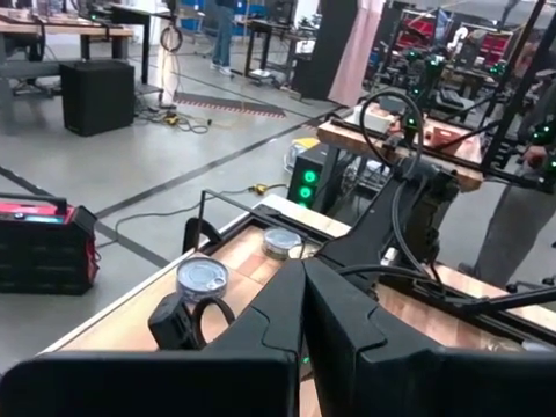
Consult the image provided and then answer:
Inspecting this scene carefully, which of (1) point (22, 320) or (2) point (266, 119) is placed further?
(2) point (266, 119)

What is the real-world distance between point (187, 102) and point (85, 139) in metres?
1.759

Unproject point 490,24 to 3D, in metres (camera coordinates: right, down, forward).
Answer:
(2.157, -1.864, 3.826)

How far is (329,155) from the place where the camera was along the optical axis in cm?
204.4

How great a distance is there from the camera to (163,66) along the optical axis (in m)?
4.630

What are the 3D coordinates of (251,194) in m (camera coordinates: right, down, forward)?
(-0.206, -0.113, 2.954)

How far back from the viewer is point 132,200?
2.516m

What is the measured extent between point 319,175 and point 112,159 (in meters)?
1.700

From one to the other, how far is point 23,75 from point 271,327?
141.51 inches

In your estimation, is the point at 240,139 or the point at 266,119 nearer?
the point at 240,139

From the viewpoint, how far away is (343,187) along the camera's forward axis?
2.643m

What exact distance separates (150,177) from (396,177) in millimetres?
2653

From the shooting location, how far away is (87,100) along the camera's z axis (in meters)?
3.043

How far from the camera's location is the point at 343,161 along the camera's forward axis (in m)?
2.258

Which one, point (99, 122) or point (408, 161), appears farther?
point (99, 122)

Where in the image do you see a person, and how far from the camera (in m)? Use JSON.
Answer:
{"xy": [518, 226], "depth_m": 1.891}

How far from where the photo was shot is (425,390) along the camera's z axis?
0.131 feet

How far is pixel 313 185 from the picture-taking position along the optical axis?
2.459m
